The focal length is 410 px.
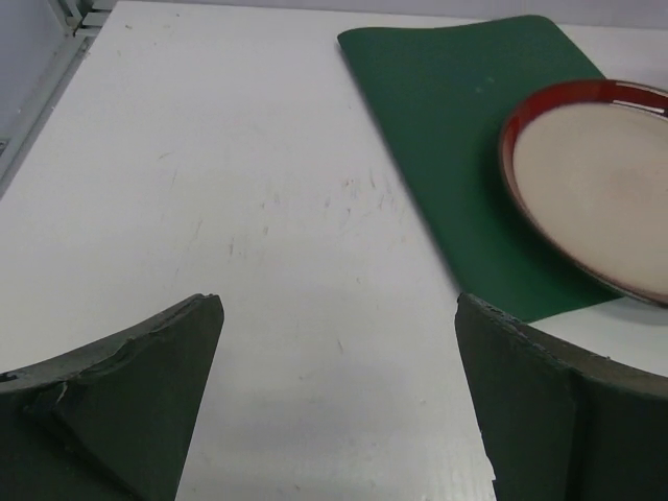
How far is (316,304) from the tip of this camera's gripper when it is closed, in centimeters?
10.3

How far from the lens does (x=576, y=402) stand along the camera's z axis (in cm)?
7.3

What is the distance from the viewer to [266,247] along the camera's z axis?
27.0 cm

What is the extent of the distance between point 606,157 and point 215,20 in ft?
1.222

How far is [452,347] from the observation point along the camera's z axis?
0.239m

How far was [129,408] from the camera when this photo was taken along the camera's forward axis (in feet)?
0.287

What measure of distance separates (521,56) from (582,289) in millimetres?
240

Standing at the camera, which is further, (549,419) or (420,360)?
(420,360)

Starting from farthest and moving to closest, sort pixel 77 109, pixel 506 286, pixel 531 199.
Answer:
pixel 77 109, pixel 531 199, pixel 506 286

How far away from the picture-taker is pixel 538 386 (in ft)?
0.286

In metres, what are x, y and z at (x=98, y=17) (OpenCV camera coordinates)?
(-0.247, -0.249, 0.425)

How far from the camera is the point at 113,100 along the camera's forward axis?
338mm

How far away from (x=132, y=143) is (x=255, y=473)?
0.831 feet

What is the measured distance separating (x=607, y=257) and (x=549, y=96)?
14.3 centimetres

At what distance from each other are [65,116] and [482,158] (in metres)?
0.333

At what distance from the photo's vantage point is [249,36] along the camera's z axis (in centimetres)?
38.9

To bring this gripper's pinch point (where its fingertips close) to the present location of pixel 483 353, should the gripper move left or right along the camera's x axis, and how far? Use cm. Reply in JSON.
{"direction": "right", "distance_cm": 4.4}

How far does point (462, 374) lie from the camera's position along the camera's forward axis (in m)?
0.231

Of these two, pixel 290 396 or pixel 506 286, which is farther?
pixel 506 286

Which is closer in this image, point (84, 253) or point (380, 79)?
point (84, 253)

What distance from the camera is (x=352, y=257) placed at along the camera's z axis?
0.268 metres

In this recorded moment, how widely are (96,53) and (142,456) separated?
399 millimetres

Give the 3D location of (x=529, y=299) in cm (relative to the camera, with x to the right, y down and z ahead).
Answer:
(11.9, 2.7, 24.9)

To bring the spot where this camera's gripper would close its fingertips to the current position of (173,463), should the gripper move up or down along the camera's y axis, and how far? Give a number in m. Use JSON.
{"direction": "down", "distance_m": 0.039}

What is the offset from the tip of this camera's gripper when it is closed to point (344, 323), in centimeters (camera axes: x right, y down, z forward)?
(0.6, 2.3, 9.5)

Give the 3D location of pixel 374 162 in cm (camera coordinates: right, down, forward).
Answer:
(3.0, -7.0, 31.1)

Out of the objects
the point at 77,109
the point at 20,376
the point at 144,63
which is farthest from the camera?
the point at 144,63
